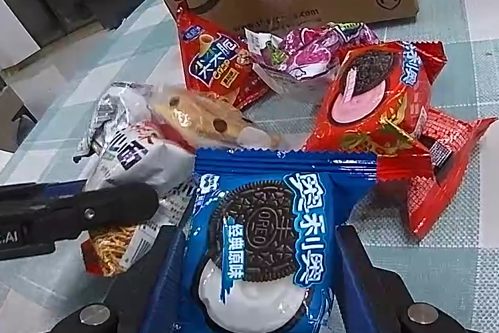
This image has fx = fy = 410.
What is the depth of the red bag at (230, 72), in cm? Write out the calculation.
True size ≈ 7.0 cm
Endpoints: (179, 43), (266, 93)
Size in the image = sqrt((266 - 179)^2 + (93 - 43)^2) = 100 px
Depth = focal length * true size / size in the image = 410 * 7.0 / 100 = 28.7 cm
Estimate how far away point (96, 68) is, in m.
0.495
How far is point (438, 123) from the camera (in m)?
0.167
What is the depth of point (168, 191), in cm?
19.8
